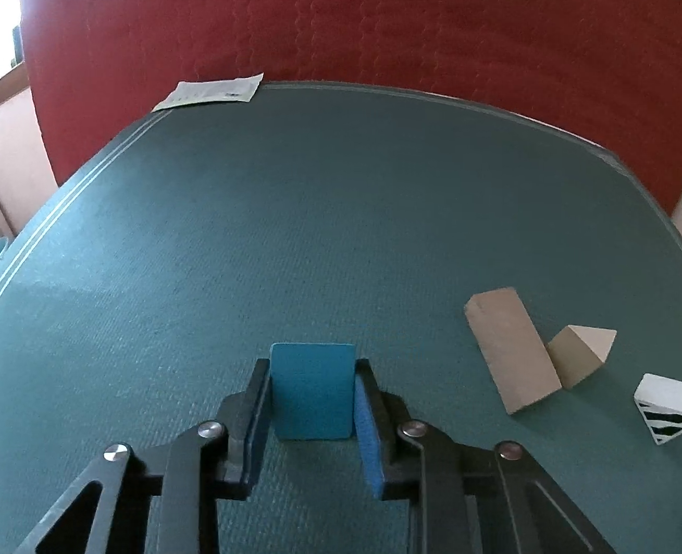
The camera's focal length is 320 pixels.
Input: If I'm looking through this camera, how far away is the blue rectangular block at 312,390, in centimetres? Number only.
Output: 10.5
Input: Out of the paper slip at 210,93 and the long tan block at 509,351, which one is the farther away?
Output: paper slip
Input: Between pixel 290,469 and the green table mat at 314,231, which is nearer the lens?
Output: pixel 290,469
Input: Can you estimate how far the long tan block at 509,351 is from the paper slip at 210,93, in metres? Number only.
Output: 0.433
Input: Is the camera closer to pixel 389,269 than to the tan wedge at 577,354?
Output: no
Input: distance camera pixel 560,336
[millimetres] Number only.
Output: 121
